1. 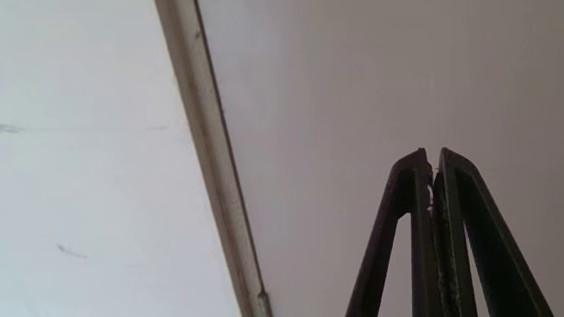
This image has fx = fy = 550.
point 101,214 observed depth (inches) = 32.5
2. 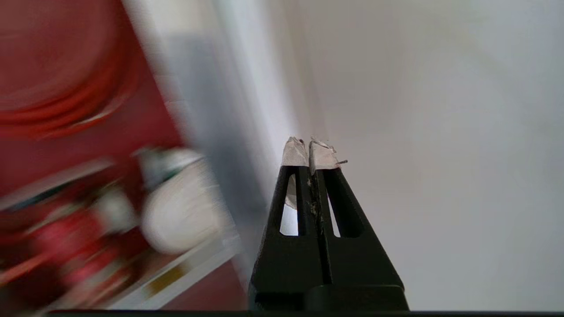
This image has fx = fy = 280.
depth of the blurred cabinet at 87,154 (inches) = 26.2
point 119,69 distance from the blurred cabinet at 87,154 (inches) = 8.8
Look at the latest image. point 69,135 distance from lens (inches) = 25.1
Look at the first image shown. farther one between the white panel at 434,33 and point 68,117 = point 68,117
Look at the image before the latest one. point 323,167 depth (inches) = 29.6
